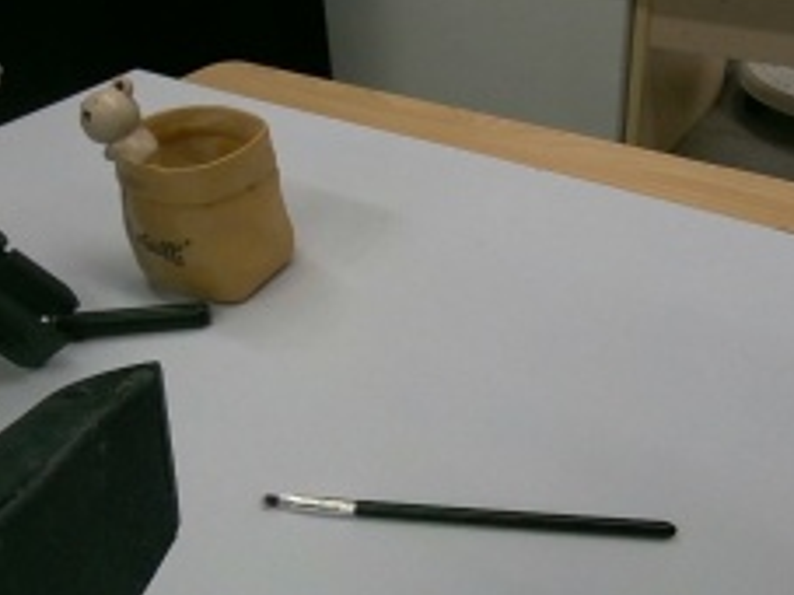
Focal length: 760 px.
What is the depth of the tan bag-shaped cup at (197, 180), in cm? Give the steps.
Real span ≈ 10.1 cm
Endpoints: (181, 111), (226, 301)
Span in pixels = √((226 - 181)² + (301 - 111)²) = 195 px
Distance = focal length · real span / span in pixels = 760 · 10.1 / 195 = 39.4 cm
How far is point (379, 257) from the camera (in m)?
0.411
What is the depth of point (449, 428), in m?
0.311
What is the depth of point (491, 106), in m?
1.603
